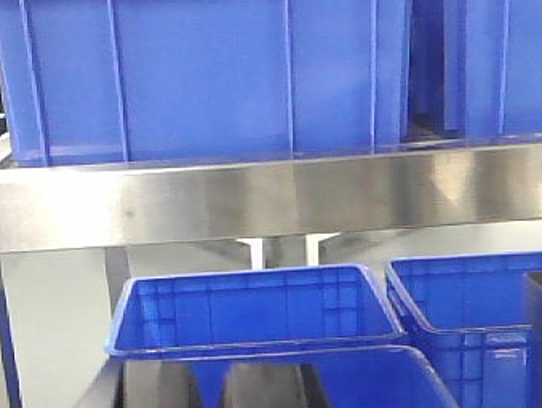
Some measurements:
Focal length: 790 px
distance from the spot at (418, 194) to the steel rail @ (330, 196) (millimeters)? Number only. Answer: 65
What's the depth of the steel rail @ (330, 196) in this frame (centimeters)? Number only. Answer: 60.5
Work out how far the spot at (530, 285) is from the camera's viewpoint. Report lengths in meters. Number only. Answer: 0.627
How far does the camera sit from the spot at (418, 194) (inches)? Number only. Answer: 24.0
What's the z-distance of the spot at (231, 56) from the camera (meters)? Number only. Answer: 0.628
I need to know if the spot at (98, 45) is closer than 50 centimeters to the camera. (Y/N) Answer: N
